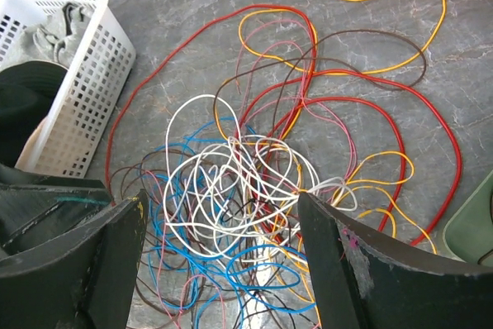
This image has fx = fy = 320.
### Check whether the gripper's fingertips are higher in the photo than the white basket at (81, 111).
No

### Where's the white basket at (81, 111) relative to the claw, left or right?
Left

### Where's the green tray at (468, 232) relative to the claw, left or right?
Right

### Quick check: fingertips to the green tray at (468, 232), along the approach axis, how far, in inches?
1.2 inches

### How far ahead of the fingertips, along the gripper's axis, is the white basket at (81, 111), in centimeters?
21.7 centimeters

